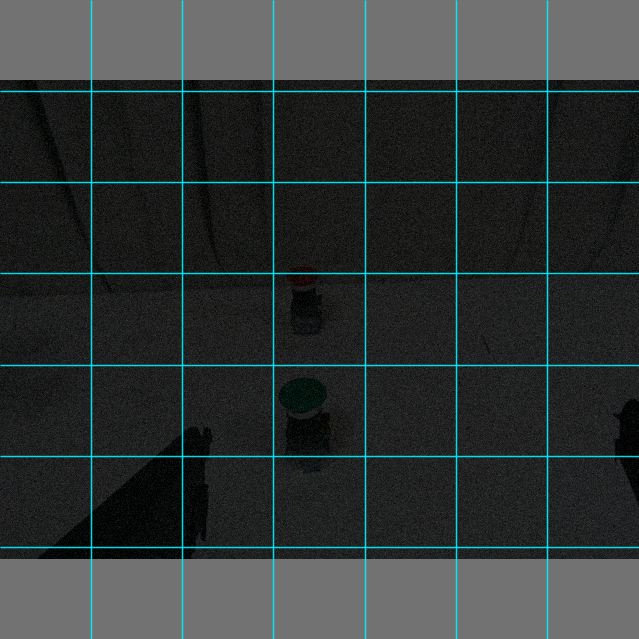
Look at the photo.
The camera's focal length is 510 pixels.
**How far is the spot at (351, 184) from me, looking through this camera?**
The spot at (351, 184) sits about 24.2 inches away.

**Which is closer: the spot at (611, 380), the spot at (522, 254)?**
It's the spot at (611, 380).

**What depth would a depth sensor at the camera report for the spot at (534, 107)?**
I'd say 22.2 inches.

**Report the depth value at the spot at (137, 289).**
Around 28.6 inches.

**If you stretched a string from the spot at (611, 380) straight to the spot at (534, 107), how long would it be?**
Estimated: 12.6 inches.

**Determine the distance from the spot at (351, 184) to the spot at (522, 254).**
About 10.1 inches.

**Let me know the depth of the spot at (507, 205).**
I'd estimate 24.9 inches.

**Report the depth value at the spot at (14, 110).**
Roughly 23.0 inches.

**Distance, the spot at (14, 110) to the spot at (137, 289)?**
~10.0 inches

